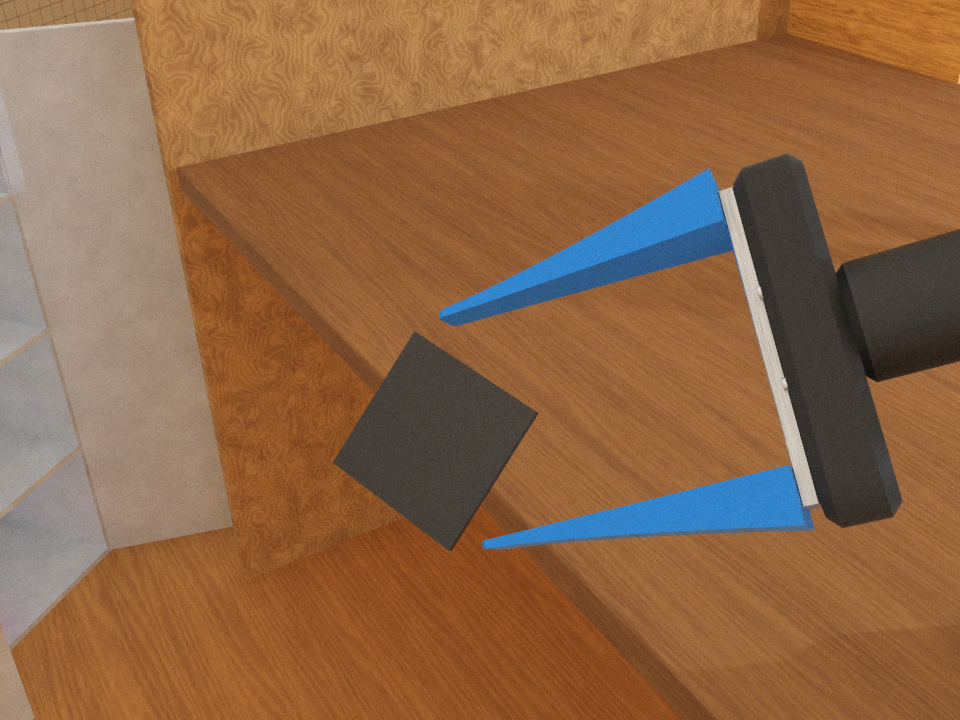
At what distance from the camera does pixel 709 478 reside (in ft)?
2.46

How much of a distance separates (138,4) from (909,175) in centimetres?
86.6

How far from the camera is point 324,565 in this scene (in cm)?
164.1

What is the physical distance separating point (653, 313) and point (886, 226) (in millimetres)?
304

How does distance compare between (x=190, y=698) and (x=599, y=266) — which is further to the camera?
(x=190, y=698)

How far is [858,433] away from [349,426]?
1.28m

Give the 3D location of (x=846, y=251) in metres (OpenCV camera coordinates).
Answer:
(0.352, -0.104, 1.042)

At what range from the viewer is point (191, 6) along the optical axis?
1.21 metres

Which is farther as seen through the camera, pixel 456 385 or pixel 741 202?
pixel 456 385

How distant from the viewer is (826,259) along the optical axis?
0.37 metres

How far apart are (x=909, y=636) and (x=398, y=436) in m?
0.36

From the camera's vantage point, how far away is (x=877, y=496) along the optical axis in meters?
0.35

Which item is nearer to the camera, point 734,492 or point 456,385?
point 734,492

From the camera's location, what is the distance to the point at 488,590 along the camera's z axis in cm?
158.5

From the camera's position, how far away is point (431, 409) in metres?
0.43

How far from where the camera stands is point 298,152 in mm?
1313

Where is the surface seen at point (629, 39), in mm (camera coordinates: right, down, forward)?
(213, -456, 1542)
